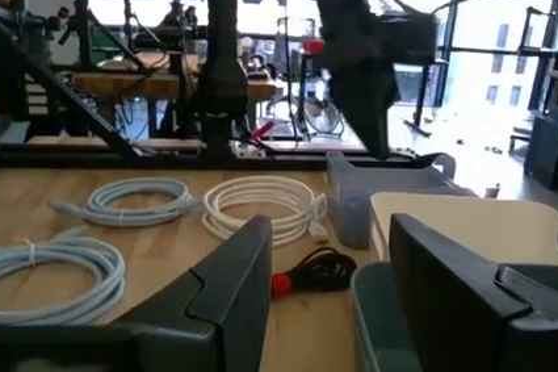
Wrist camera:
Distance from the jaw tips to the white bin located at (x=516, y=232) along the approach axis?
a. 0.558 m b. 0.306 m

b.

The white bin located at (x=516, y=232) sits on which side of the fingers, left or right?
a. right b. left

a.

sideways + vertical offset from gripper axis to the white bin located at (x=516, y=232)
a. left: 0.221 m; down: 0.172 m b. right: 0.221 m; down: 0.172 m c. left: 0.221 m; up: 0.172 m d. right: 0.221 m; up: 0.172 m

b.

